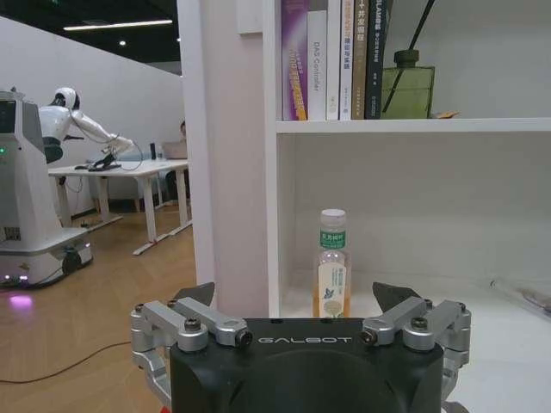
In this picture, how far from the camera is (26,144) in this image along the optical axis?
2.23 meters

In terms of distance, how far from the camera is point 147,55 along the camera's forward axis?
5.38 m

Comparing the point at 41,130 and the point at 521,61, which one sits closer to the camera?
the point at 521,61

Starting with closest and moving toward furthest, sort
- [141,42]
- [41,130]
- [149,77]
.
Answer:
[41,130], [149,77], [141,42]

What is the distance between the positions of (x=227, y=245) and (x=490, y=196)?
1.996 ft

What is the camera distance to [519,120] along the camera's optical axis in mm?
466

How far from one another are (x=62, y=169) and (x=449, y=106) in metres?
3.43

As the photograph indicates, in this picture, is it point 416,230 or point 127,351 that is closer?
point 416,230

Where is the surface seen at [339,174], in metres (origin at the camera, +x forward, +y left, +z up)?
(0.764, -0.140, 0.084)

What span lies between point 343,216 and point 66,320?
207.2cm

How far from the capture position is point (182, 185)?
12.608 ft

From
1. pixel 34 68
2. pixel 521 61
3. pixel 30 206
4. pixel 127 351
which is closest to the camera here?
pixel 521 61

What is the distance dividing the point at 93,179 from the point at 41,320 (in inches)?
101.96

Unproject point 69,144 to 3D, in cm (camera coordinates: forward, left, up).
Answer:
(371.1, 228.7, 73.4)

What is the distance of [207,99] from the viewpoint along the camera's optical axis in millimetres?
781

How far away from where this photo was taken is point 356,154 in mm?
747

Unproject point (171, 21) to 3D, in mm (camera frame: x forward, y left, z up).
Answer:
(5200, 1626, 2942)

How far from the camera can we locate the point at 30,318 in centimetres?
200.7

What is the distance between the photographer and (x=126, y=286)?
7.894ft

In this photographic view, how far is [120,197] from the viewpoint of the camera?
4.44 metres

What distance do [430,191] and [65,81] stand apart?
420.0 centimetres

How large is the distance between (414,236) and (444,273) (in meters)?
0.11

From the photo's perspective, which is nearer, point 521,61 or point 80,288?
point 521,61
